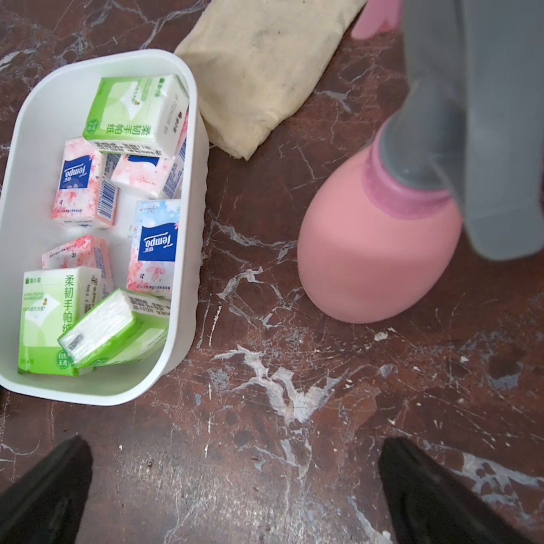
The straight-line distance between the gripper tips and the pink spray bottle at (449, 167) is 3.6 inches.
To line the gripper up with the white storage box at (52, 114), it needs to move 6.6 inches to the left.
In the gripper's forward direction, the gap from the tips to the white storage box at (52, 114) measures 9.7 inches.
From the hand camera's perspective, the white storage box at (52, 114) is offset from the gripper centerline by 3.3 inches up.
